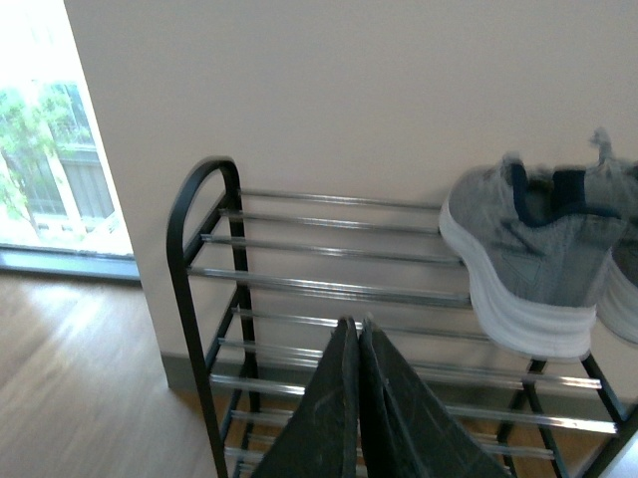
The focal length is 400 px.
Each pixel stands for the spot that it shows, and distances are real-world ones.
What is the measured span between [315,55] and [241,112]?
112mm

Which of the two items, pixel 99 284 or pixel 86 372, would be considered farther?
pixel 99 284

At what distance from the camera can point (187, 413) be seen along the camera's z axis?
2.632 feet

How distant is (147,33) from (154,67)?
36 millimetres

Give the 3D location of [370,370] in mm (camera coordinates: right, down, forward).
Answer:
(10, 26, 81)

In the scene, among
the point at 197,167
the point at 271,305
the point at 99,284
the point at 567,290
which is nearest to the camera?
the point at 567,290

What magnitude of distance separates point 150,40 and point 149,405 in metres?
0.692

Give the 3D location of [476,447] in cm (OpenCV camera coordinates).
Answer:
(2.4, 3.1, 6.0)

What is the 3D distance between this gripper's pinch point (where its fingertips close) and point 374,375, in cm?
2.4

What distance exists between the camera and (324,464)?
57 mm

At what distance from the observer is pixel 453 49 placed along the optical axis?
427mm

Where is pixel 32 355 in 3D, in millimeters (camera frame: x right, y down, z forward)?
(-678, 261, 933)

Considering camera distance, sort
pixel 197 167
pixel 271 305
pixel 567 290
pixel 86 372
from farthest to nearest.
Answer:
pixel 86 372 → pixel 271 305 → pixel 197 167 → pixel 567 290

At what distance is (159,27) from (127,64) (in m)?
0.063

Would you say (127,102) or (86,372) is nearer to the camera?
(127,102)

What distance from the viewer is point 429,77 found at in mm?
445

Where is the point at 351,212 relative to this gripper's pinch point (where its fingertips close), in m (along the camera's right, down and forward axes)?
(0.035, -0.064, 0.431)

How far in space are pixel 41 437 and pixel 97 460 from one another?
0.135 metres

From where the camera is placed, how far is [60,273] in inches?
46.84

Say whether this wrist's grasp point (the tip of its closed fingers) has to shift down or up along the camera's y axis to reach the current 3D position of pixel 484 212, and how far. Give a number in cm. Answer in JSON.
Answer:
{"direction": "up", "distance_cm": 4.9}

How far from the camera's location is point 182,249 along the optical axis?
366 mm

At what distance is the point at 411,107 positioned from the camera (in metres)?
0.464

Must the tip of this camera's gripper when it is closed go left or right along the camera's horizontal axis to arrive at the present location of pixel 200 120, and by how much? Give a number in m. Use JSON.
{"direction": "left", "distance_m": 0.157}

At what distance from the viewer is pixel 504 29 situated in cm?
41.2

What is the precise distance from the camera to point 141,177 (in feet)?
1.803

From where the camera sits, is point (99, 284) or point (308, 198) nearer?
point (308, 198)

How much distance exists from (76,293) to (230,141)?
886 mm
